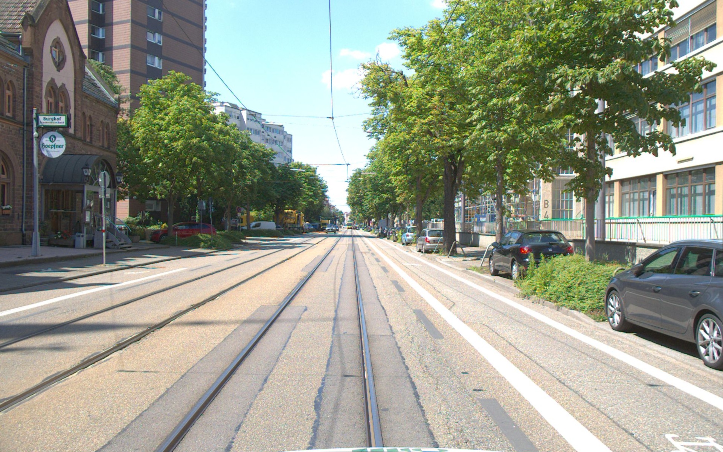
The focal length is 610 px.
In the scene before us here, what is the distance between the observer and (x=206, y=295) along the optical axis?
12960mm

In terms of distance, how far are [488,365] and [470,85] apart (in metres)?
15.5

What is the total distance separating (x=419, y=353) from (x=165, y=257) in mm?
22582

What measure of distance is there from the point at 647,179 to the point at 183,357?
121ft

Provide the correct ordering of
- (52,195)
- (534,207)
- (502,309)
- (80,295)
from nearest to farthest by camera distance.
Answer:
(502,309)
(80,295)
(52,195)
(534,207)

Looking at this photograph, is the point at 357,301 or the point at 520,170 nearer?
the point at 357,301

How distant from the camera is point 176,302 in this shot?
11619 mm

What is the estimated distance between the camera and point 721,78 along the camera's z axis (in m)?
30.0

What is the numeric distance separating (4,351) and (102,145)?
32.1 m

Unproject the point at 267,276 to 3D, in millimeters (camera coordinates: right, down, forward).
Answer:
(-2945, 1513, 17841)

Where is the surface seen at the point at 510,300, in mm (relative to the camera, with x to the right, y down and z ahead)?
(3108, 1621, 13261)

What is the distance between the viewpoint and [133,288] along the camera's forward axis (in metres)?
14.4

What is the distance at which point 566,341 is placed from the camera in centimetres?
844

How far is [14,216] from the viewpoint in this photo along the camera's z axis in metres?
26.9

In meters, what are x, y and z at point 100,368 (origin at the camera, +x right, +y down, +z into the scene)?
(-2.79, 1.46, 6.35)

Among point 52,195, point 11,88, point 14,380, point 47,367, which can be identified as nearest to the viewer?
point 14,380

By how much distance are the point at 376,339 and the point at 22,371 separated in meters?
4.14

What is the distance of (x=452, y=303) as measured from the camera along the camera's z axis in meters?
12.1

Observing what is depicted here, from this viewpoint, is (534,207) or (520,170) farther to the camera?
(534,207)

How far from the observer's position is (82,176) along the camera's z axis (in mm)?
28504

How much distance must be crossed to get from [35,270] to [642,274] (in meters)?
17.0

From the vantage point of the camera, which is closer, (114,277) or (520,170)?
(114,277)

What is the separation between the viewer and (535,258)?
48.6 feet
